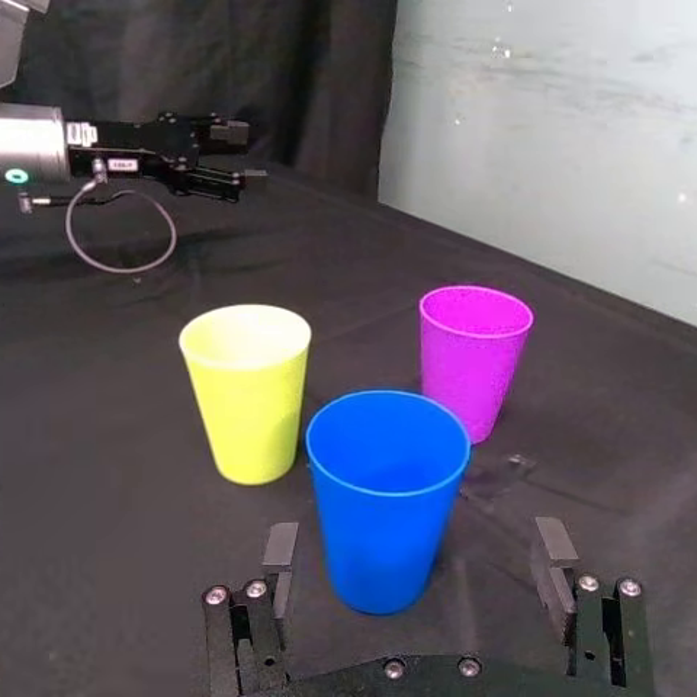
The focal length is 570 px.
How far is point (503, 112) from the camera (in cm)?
89.3
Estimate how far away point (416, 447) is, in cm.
25.5
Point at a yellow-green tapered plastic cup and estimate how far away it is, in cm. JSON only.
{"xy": [244, 352], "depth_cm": 31.3}
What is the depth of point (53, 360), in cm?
40.1
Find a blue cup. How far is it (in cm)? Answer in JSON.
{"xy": [389, 450], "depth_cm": 26.0}
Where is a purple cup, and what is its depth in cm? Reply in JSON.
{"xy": [472, 373], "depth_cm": 31.3}
